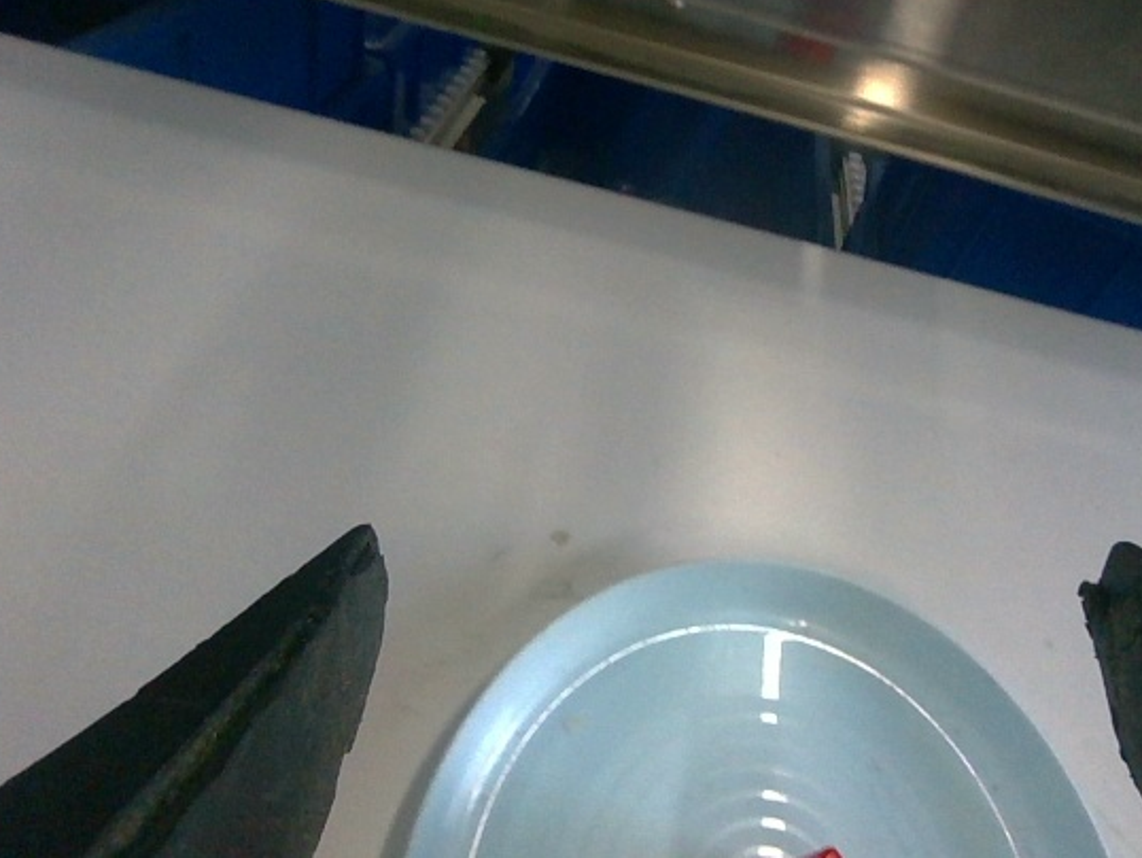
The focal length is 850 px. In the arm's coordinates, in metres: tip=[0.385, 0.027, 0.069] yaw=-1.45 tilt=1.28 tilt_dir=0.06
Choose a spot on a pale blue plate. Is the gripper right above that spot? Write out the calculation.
Pale blue plate: at (606, 731)
Where the gripper would land: below the image
Error right in the image: about 0.006 m
Error up in the image: about 0.033 m
Image right, in the arm's axes = (cos(yaw), sin(yaw)) = (cos(-1.45), sin(-1.45)) = (0.121, -0.993)
Image up, in the arm's axes = (-sin(yaw), cos(yaw)) = (0.993, 0.121)
Move = error right * image right + error up * image up = 0.006 * (0.121, -0.993) + 0.033 * (0.993, 0.121) = (0.033, -0.002) m
New position = tip + move = (0.385, 0.027) + (0.033, -0.002) = (0.418, 0.025) m
Length of the move = sqrt(0.033^2 + (-0.002)^2) = 0.033 m
Lined up (within 0.02 m)? 0.033 >= 0.02, so no
